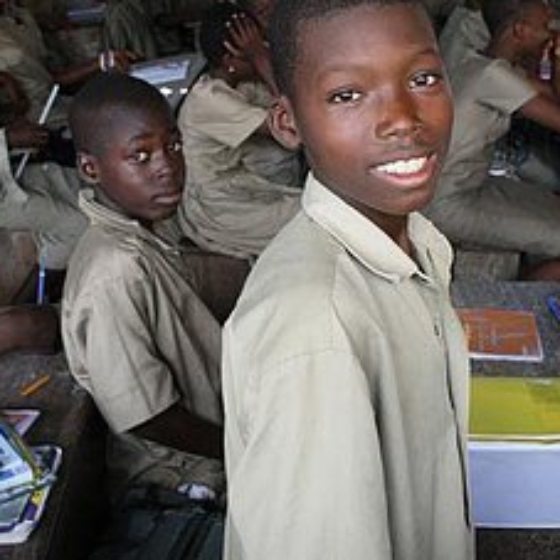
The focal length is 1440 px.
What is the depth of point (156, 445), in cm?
197.2
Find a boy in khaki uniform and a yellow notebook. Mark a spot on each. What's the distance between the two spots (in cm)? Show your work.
Boy in khaki uniform: at (141, 297), depth ≈ 198.5 cm
Yellow notebook: at (534, 410), depth ≈ 191.6 cm
Gap in the image plane ≈ 55.3 cm
Depth gap = 198.5 - 191.6 = 6.9 cm
Distance = √(gap in the image plane² + depth gap²) = √(55.3² + 6.9²) = 55.7 cm
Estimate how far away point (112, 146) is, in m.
2.183
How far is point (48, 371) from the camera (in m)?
2.047
